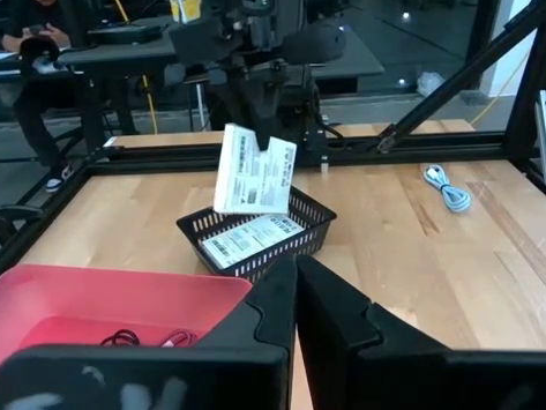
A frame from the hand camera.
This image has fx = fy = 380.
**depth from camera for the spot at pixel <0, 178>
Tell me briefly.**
The spot at pixel <0, 178> is at a depth of 2.462 metres.

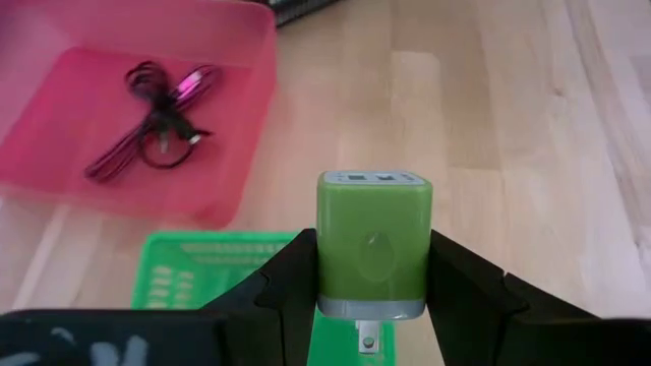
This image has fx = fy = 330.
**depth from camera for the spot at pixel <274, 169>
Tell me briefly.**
The spot at pixel <274, 169> is at a depth of 0.285 metres.

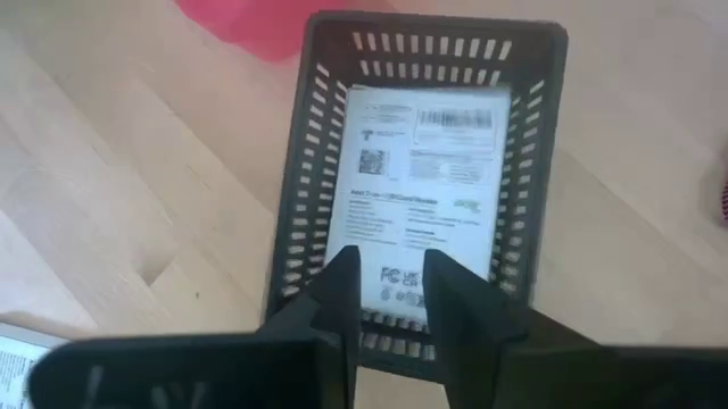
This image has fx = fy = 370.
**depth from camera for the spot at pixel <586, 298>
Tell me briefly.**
The spot at pixel <586, 298> is at a depth of 0.190 metres.

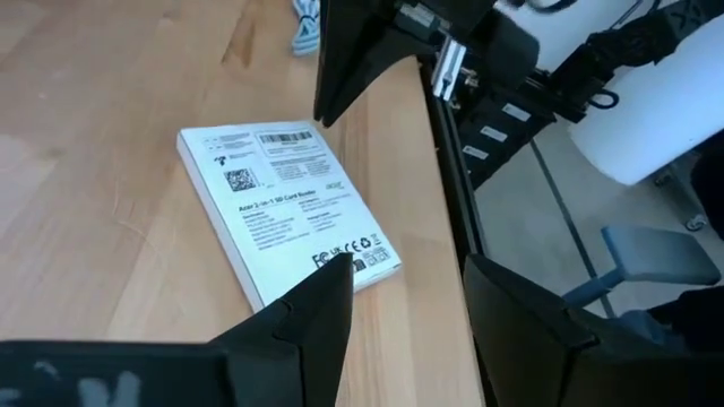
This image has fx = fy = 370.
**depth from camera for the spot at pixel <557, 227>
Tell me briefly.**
The spot at pixel <557, 227> is at a depth of 2.102 metres.

